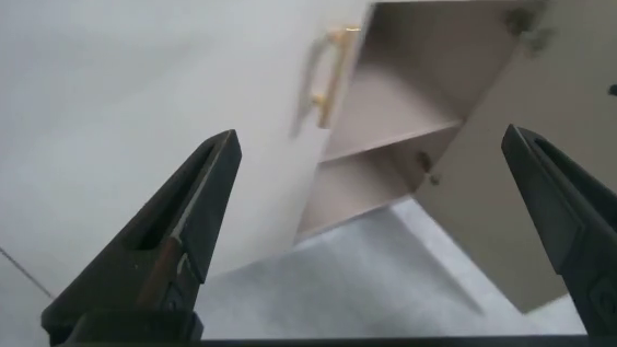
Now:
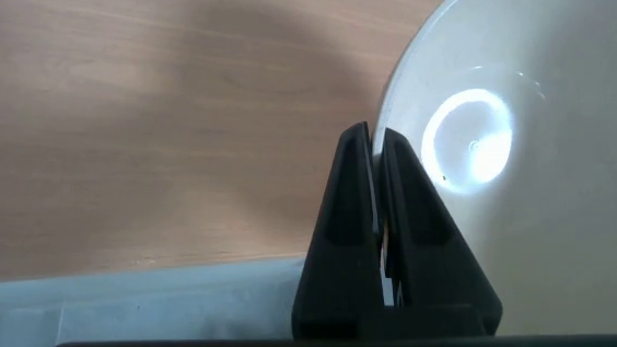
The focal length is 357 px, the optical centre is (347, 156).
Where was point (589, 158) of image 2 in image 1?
out of view
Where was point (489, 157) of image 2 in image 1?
out of view
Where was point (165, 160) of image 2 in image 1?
out of view
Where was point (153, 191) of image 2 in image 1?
out of view
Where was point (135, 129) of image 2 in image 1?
out of view
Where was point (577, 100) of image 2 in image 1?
out of view
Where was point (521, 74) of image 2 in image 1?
out of view
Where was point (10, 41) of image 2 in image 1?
out of view
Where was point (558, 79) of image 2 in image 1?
out of view
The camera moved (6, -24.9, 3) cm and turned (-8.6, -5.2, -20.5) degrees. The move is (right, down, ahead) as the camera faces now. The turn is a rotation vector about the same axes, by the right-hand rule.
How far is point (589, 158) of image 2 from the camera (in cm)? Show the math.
Match in image 1: out of view, so can't triangulate
Depth by eye ≈ 18.4 cm
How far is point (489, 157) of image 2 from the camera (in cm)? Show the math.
Match in image 1: out of view, so can't triangulate
Depth by eye ≈ 19.2 cm
